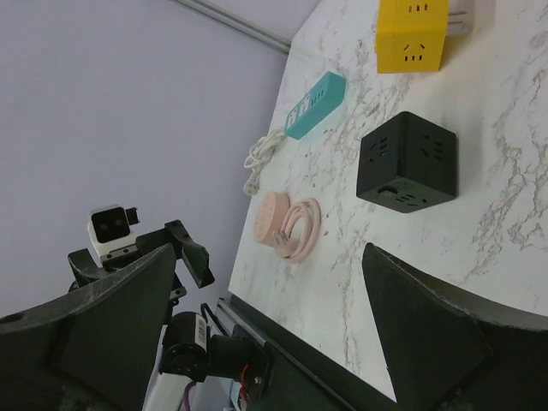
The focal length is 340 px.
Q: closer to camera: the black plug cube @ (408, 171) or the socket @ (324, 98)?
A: the black plug cube
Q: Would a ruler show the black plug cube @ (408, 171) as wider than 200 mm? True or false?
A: false
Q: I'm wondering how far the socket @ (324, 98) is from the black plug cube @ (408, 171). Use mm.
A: 298 mm
